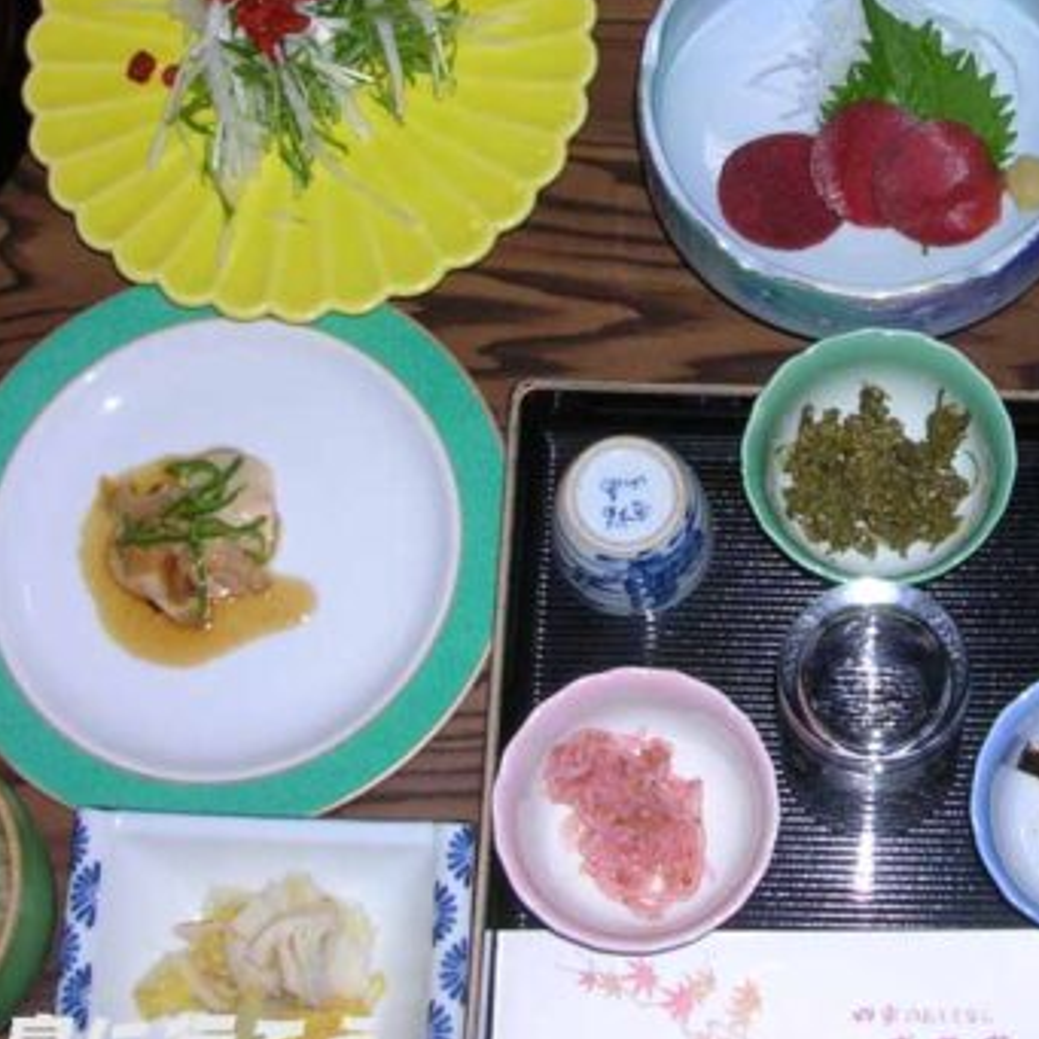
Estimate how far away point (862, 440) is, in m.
0.856
